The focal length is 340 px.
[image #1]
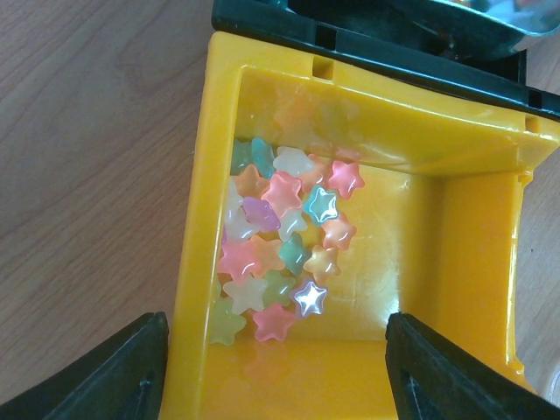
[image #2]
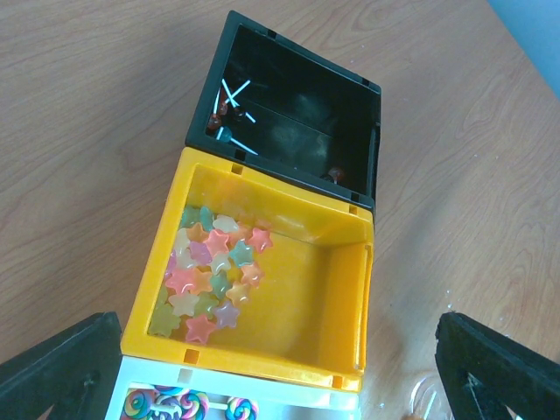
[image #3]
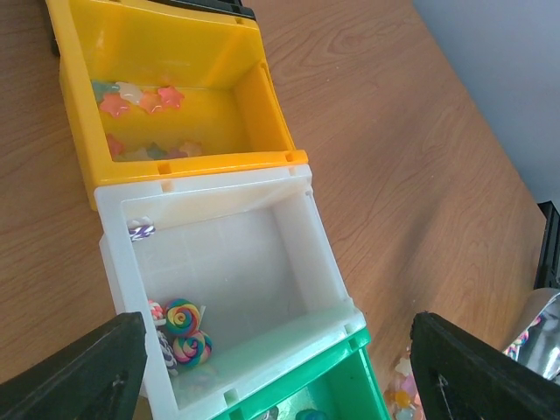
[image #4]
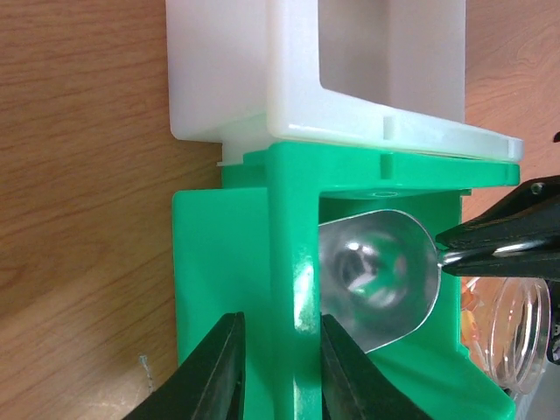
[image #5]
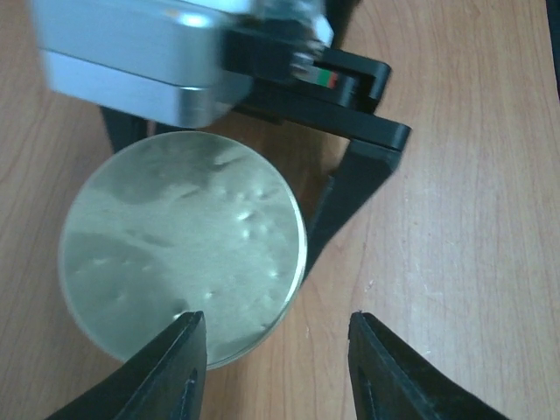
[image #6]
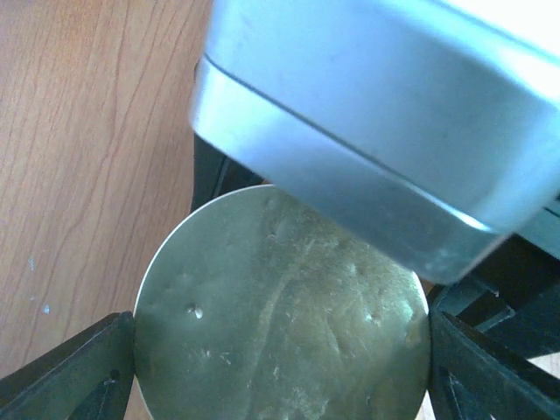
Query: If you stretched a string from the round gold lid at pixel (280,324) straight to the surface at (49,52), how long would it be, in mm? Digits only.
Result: 205
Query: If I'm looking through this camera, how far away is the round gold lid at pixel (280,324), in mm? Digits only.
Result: 93
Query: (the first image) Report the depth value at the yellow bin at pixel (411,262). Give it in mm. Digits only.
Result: 204
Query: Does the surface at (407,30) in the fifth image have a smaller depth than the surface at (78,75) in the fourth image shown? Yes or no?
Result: no
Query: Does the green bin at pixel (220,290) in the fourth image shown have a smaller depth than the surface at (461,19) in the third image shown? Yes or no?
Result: yes
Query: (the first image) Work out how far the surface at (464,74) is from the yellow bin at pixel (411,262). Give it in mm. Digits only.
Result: 115
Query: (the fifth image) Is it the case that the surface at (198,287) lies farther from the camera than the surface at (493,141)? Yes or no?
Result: no
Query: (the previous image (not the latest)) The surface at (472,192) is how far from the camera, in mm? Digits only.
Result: 192
